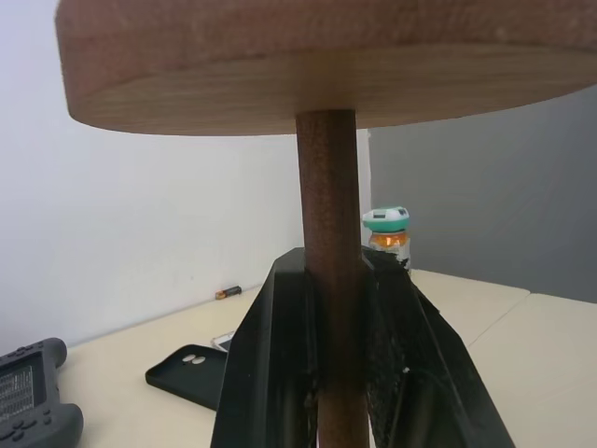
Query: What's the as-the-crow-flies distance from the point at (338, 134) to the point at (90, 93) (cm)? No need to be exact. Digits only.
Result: 4
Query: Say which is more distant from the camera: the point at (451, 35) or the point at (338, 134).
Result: point at (338, 134)
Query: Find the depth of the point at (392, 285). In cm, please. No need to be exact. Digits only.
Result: 7
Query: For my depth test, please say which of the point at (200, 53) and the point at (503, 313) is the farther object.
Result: point at (503, 313)
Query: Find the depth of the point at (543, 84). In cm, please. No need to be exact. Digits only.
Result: 7
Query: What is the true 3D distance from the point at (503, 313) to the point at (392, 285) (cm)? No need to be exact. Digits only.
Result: 54
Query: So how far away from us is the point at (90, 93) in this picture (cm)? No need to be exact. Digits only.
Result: 6
